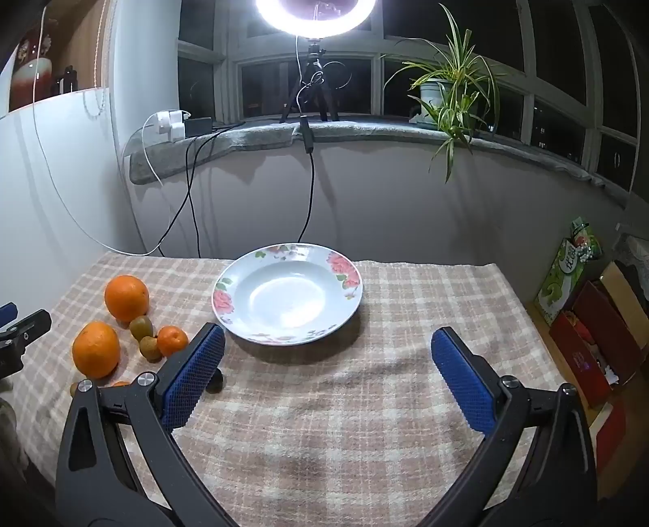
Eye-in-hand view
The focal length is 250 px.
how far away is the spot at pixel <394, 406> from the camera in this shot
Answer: Its depth is about 7.3 in.
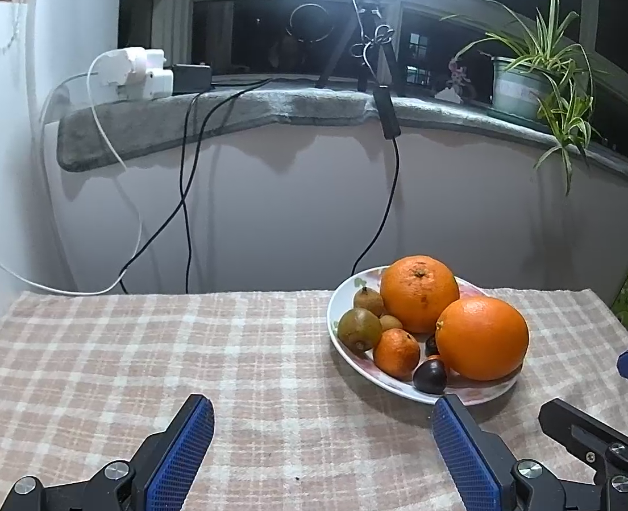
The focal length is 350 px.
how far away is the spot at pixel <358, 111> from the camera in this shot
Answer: Its depth is about 16.1 in.
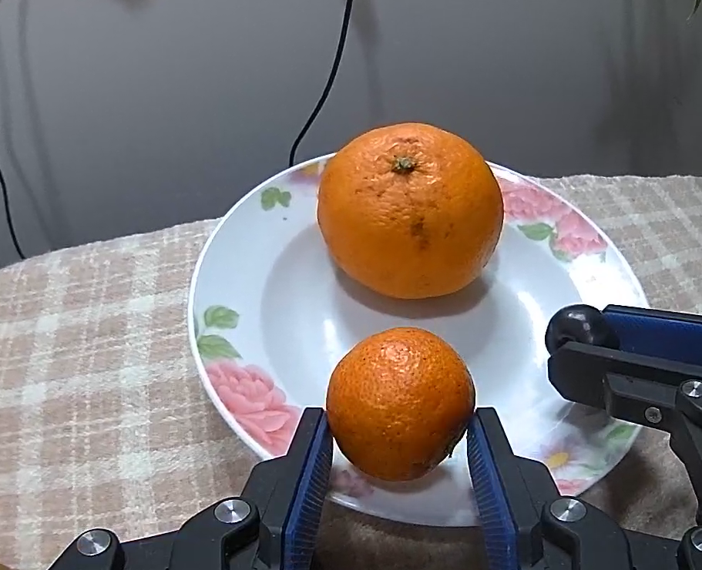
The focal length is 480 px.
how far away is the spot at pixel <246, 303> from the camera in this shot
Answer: Its depth is about 6.7 in.
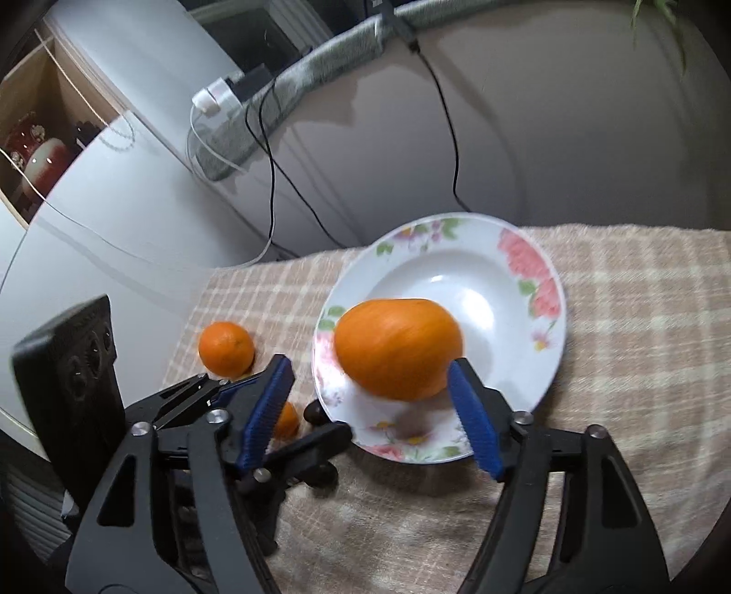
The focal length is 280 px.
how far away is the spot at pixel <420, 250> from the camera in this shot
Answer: Its depth is about 8.7 in.
